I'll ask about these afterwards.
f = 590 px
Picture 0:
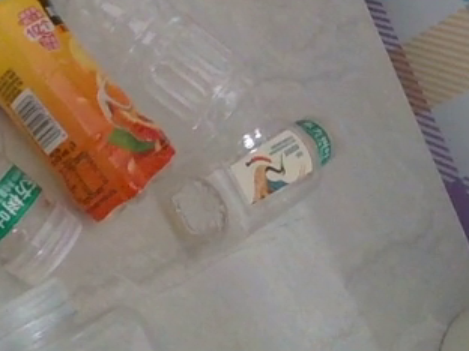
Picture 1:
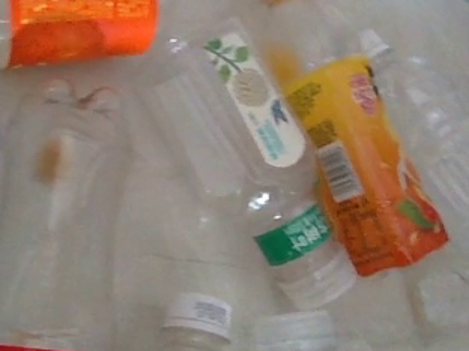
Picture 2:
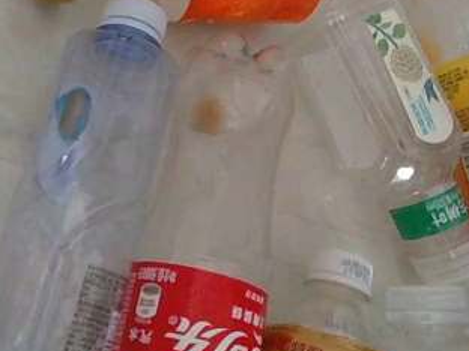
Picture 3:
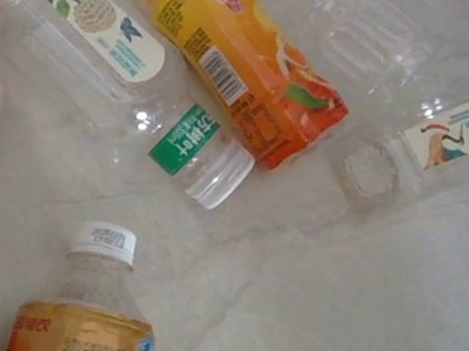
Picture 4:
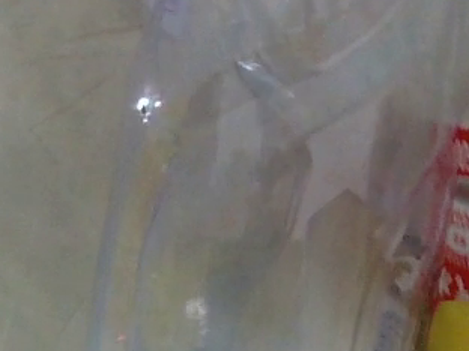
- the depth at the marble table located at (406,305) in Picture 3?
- It's about 399mm away.
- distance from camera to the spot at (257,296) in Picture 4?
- I'd say 140mm.
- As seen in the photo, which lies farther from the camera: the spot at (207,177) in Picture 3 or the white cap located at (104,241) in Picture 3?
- The spot at (207,177) in Picture 3 is the farther one.
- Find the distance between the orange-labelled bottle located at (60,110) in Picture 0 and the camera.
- Somewhere near 296mm.
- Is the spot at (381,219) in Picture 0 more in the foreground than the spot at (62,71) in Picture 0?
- No.
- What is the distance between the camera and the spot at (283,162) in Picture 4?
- 136mm, roughly.
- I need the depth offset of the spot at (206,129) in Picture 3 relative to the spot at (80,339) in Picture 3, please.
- The spot at (206,129) in Picture 3 is 73mm farther back.
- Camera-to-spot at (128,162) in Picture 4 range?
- Estimated at 126mm.
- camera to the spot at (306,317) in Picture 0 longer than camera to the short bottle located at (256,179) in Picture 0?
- Yes.
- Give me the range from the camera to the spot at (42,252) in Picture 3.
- It's about 307mm away.
